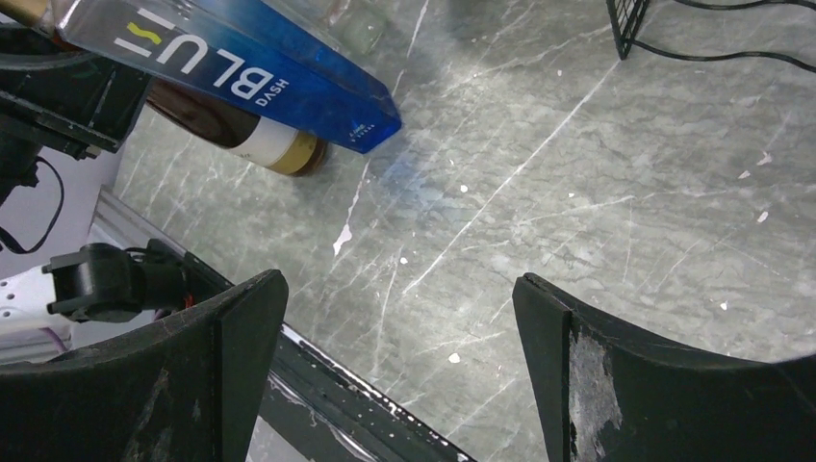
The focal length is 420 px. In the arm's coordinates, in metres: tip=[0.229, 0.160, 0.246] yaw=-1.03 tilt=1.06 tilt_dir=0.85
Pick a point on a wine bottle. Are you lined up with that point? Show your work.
Wine bottle: pixel (273, 144)
Going straight down, the gripper lands at: (543, 278)
Error right in the picture ≈ -0.232 m
Error up in the picture ≈ 0.128 m
Picture right, in the arm's axes = (cos(yaw), sin(yaw)) = (cos(-1.03), sin(-1.03)) = (0.515, -0.857)
Picture up, in the arm's axes = (-sin(yaw), cos(yaw)) = (0.857, 0.515)
Move = error right * picture right + error up * picture up = -0.232 * (0.515, -0.857) + 0.128 * (0.857, 0.515) = (-0.010, 0.265) m
Target = tip + move = (0.229, 0.160) + (-0.010, 0.265) = (0.219, 0.425) m
Distance to move = sqrt((-0.010)^2 + 0.265^2) = 0.265 m
Lined up (within 0.02 m)? 0.265 >= 0.02, so no
